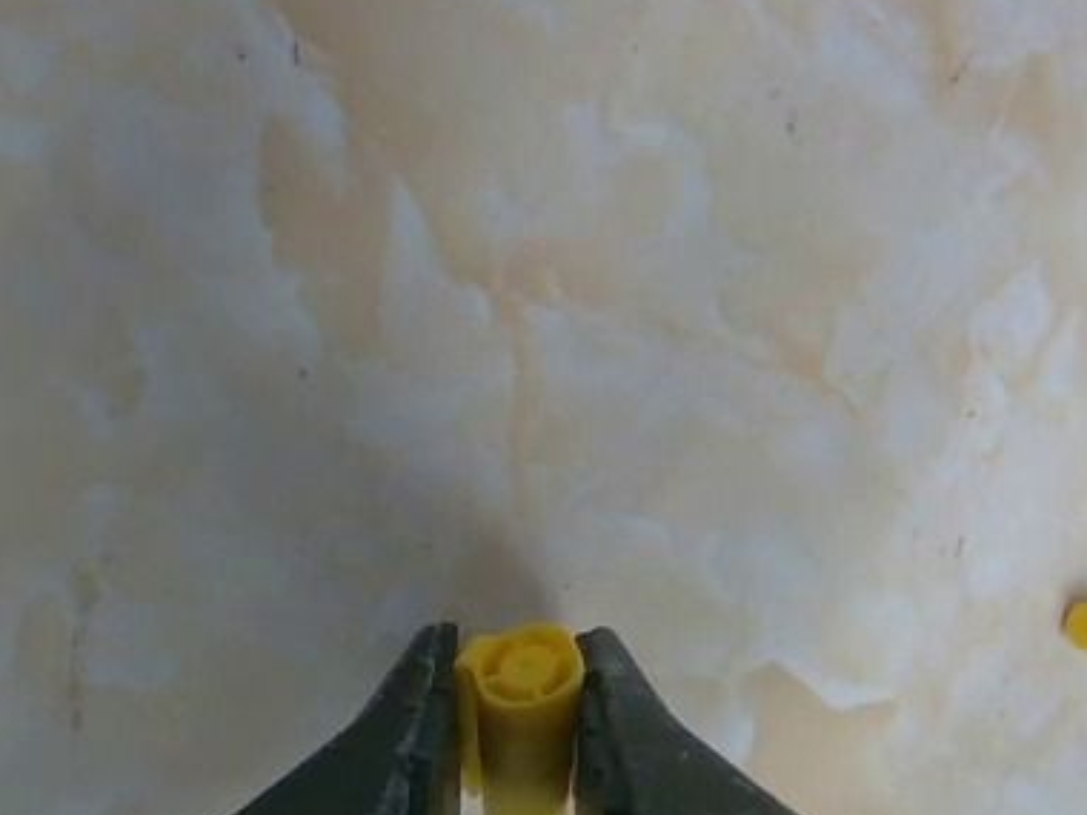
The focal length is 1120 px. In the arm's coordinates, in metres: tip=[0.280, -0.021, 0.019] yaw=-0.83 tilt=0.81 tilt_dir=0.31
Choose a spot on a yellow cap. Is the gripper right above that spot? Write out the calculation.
Yellow cap: at (522, 687)
Where the gripper would land: (501, 643)
Offset right in the picture ≈ -0.009 m
Offset up in the picture ≈ 0.003 m
Picture right, in the arm's axes = (cos(yaw), sin(yaw)) = (cos(-0.83), sin(-0.83)) = (0.675, -0.738)
Picture up, in the arm's axes = (-sin(yaw), cos(yaw)) = (0.738, 0.675)
Move = offset right · picture right + offset up · picture up = -0.009 · (0.675, -0.738) + 0.003 · (0.738, 0.675) = (-0.004, 0.009) m
New position = tip + move = (0.280, -0.021) + (-0.004, 0.009) = (0.276, -0.012) m
Distance to move = √((-0.004)² + 0.009²) = 0.010 m
Lined up (within 0.02 m)? 0.010 < 0.02, so yes
